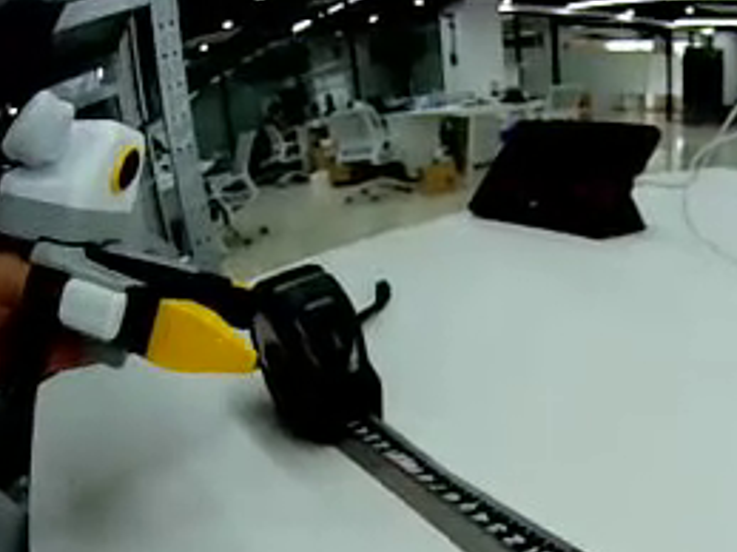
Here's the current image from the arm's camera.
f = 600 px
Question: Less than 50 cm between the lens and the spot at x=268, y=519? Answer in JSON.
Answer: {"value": true}

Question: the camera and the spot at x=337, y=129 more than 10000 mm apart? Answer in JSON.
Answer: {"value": false}

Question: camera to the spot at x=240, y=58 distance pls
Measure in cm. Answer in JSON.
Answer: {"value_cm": 578.0}

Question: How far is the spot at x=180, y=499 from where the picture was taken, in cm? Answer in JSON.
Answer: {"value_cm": 29.7}

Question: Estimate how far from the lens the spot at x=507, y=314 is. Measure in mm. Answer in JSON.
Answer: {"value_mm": 429}

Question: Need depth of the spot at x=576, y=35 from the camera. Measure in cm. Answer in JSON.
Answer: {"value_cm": 553.7}

